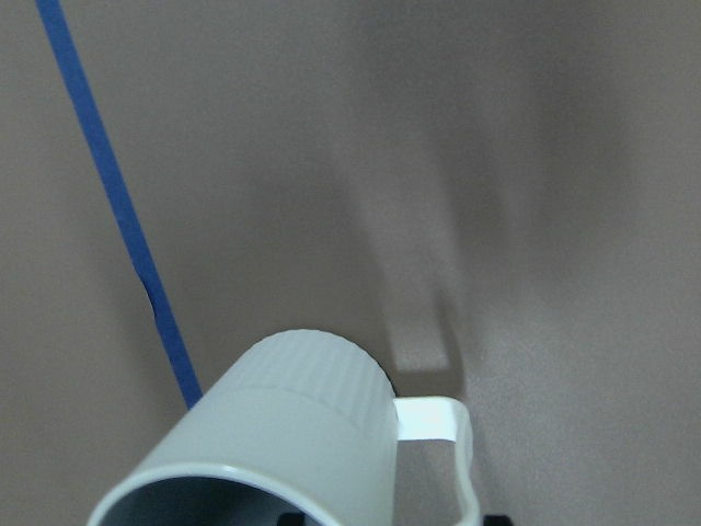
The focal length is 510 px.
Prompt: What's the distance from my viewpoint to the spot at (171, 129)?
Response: It's 20.5 centimetres away.

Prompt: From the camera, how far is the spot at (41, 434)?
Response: The camera is 25.7 centimetres from the spot at (41, 434).

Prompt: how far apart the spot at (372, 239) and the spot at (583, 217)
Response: Just about 7.9 centimetres.

